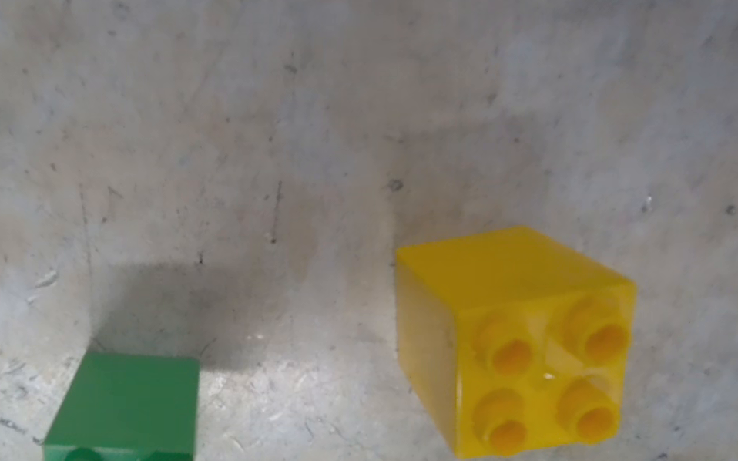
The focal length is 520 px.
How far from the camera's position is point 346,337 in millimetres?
142

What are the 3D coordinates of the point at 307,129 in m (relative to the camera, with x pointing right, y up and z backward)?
(-0.015, 0.021, -0.125)

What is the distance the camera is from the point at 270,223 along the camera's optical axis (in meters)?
0.13

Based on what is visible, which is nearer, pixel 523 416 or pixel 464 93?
pixel 523 416

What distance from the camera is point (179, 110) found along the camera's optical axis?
0.380 ft

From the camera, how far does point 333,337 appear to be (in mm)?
141

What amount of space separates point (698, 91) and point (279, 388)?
0.12 metres

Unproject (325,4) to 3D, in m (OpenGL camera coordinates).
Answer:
(-0.011, 0.044, -0.119)

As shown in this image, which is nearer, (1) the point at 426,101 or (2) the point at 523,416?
(2) the point at 523,416

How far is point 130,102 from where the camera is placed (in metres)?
0.11

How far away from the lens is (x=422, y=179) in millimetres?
135

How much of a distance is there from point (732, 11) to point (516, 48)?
0.145 ft

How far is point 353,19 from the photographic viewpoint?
12.2 centimetres

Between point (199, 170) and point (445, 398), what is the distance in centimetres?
7.3

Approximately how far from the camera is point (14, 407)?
0.398 ft

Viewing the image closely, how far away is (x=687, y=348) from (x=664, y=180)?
47mm

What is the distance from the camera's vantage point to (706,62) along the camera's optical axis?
145 millimetres

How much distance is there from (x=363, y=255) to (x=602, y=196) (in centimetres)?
5.7

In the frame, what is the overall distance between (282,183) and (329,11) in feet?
0.12

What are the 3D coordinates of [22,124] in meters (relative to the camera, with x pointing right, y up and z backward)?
(-0.079, 0.024, -0.106)
